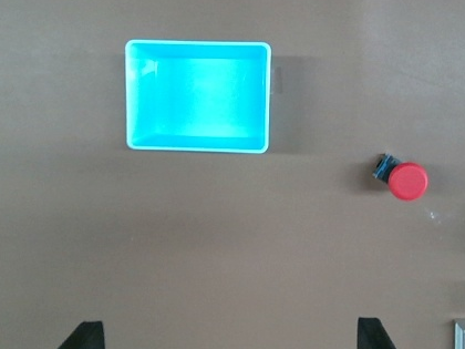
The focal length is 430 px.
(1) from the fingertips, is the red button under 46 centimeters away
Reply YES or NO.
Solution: YES
